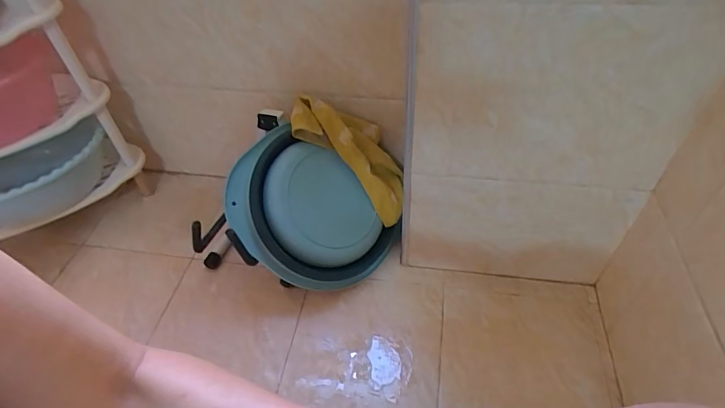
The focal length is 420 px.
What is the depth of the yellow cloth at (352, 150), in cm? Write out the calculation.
Endpoints: (293, 104), (402, 210)
Physical size ≈ 32.7 cm
Size in pixels = √((402 - 293)² + (210 - 104)²) = 152 px
Depth = focal length × physical size / size in pixels = 420 × 32.7 / 152 = 90.4 cm
